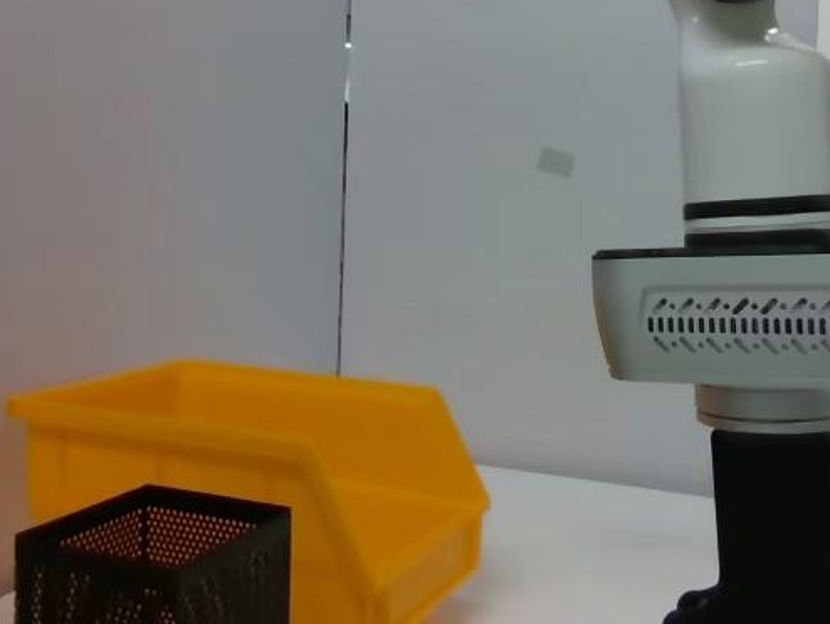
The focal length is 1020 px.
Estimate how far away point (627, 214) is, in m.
0.842
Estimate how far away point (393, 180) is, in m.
0.907
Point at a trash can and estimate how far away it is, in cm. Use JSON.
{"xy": [273, 463], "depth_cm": 46.8}
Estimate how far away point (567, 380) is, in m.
0.859
